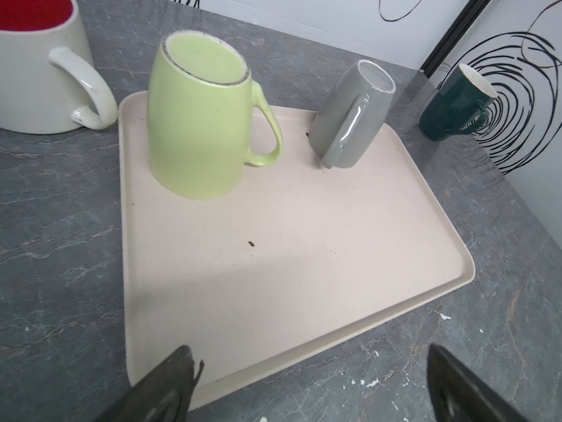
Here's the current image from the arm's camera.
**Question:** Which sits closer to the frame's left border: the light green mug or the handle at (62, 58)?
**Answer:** The handle

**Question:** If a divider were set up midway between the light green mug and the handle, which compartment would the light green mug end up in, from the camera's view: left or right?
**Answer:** Right

